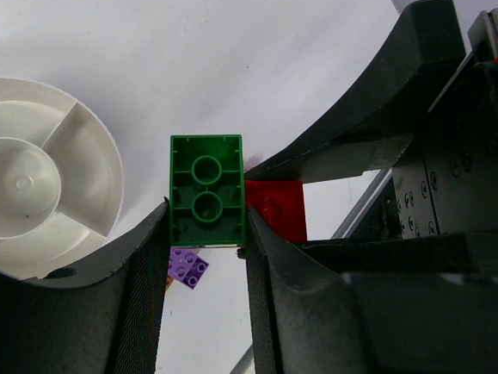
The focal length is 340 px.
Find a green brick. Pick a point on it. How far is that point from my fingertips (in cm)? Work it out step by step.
Where the fingertips would meet: pixel (208, 209), depth ≈ 14.9 cm
Green brick: pixel (206, 179), depth ≈ 15.0 cm
Ahead = object depth - fingertip depth = 15.0 - 14.9 = 0.1 cm
Right of the fingertips ≈ -0.1 cm
Down from the fingertips ≈ -1.3 cm
Total distance = √(ahead² + right² + down²) = √(0.1² + (-0.1)² + (-1.3)²) = 1.3 cm
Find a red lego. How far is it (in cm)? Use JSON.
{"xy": [279, 202], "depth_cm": 16.5}
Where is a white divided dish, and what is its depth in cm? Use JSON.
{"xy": [36, 171], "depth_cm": 29.3}
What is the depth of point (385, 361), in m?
0.03
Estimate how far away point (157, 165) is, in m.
0.36
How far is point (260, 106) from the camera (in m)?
0.41
